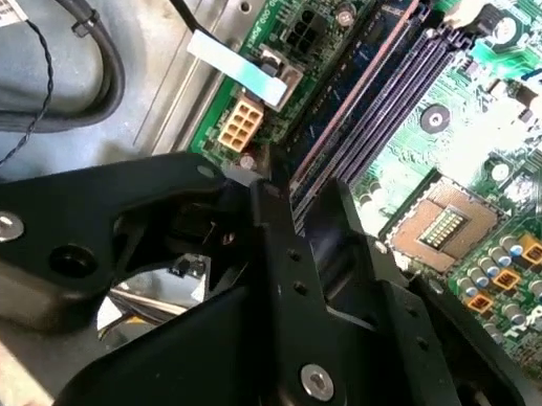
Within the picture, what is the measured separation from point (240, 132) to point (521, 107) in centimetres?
11.3

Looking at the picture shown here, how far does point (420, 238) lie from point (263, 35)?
11.5 centimetres

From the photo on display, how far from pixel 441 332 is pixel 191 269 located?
0.128m

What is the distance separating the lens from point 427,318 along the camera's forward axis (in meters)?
0.091

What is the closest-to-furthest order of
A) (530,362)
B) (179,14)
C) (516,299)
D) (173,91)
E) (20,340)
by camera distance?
(20,340) → (179,14) → (173,91) → (516,299) → (530,362)

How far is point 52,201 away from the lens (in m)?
0.075

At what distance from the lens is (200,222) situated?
102 mm

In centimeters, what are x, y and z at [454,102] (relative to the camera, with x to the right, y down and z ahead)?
(7.3, -4.0, 16.1)

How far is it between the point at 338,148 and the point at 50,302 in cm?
12.5

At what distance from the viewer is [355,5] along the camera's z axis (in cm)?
14.4

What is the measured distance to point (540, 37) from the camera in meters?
0.148

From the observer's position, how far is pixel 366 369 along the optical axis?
77mm

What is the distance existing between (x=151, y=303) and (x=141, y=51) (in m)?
0.129

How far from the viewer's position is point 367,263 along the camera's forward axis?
4.25 inches

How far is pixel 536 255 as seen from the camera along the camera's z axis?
0.191 metres

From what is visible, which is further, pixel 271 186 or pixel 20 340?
pixel 271 186

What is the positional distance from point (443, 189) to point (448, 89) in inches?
1.74

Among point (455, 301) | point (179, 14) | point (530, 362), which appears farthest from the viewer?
point (530, 362)

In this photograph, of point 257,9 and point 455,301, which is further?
point 257,9

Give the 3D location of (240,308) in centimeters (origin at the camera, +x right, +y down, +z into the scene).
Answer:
(-0.6, 2.0, 8.0)

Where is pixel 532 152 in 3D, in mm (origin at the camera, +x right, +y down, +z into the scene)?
(111, -22, 172)

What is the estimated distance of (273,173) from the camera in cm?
12.8
